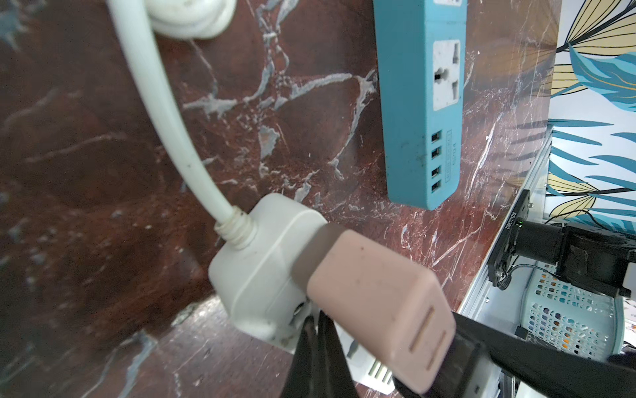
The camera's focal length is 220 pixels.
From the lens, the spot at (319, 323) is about 8.6 cm away.
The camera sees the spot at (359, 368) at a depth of 13.0 cm.
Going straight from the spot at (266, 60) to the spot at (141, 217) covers 7.7 cm.
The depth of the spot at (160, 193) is 8.2 cm.
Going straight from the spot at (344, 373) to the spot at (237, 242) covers 5.3 cm.
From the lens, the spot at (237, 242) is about 8.3 cm away.
